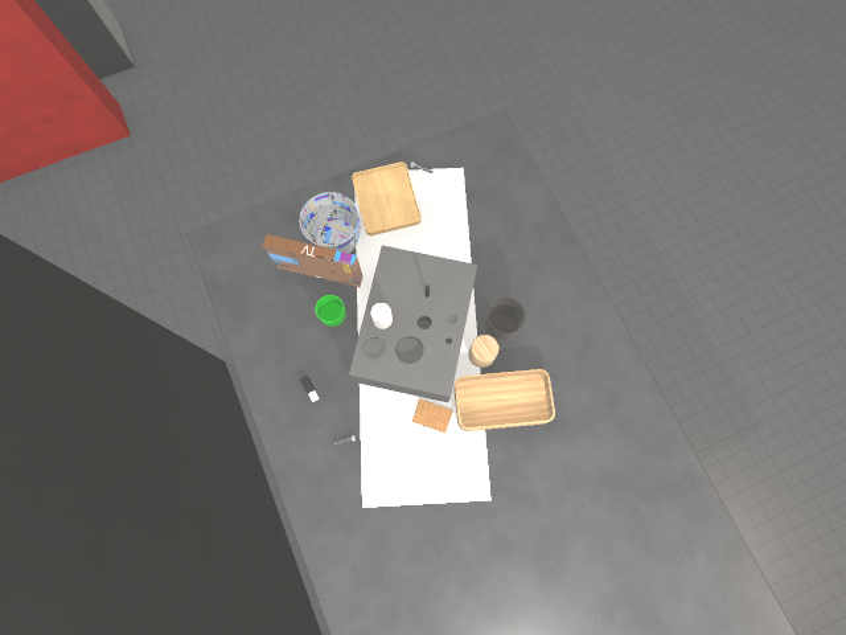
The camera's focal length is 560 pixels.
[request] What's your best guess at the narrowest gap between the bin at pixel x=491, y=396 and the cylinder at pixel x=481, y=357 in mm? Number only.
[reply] 16
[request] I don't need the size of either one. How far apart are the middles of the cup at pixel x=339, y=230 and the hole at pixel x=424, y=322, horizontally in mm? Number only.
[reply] 231
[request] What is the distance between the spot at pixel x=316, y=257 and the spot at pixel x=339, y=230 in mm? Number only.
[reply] 134
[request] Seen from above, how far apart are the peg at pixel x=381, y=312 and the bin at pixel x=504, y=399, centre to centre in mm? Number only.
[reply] 225
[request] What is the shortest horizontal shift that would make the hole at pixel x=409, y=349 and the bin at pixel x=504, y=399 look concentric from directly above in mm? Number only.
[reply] 165
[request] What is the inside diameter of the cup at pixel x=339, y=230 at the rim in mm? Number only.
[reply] 93
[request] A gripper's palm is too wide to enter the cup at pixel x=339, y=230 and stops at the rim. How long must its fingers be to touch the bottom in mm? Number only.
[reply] 77
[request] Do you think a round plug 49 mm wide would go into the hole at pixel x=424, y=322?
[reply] No
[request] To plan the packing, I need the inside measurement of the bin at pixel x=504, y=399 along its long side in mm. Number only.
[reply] 146
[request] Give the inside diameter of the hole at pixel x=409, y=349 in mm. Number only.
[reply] 44
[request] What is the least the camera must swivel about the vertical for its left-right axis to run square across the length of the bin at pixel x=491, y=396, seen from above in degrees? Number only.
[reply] 84
